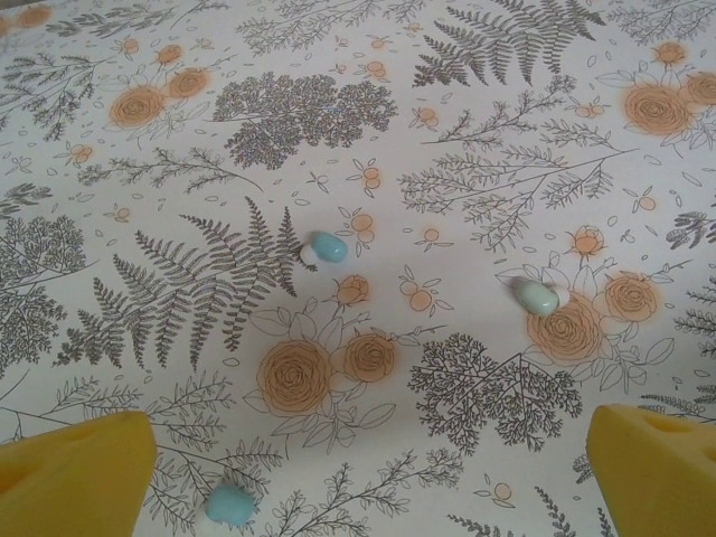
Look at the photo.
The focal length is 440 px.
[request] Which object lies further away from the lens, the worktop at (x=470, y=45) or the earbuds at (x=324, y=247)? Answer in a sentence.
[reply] When the worktop at (x=470, y=45) and the earbuds at (x=324, y=247) are compared by camera distance, the farther is the worktop.
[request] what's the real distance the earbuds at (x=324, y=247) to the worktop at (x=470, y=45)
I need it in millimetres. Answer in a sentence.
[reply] The earbuds at (x=324, y=247) and the worktop at (x=470, y=45) are 203 mm apart.
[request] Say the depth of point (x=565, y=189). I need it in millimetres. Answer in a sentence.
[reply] Point (x=565, y=189) is at a depth of 270 mm.
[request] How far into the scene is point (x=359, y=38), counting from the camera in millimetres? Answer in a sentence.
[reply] The depth of point (x=359, y=38) is 337 mm.
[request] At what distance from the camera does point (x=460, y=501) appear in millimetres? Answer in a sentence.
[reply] Point (x=460, y=501) has a depth from the camera of 204 mm.
